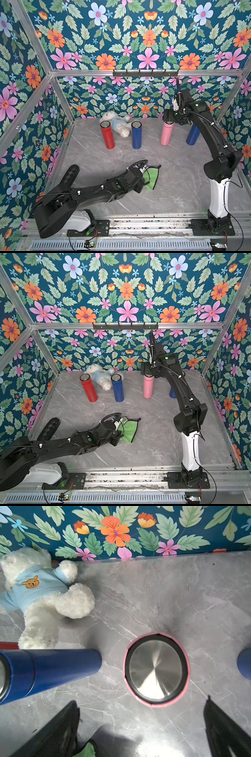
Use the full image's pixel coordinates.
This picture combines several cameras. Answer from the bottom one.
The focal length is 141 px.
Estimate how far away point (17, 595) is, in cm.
34.1
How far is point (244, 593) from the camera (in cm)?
32.6
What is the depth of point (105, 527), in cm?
31.8
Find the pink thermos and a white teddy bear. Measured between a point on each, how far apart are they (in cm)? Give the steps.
Pink thermos: at (156, 669), depth ~ 12.7 cm
White teddy bear: at (38, 592), depth ~ 33.9 cm
Offset across the image ~ 28.1 cm
Depth offset = 33.9 - 12.7 = 21.2 cm
Straight-line distance = sqrt(offset across the image**2 + depth offset**2) = sqrt(28.1**2 + 21.2**2) = 35.2 cm
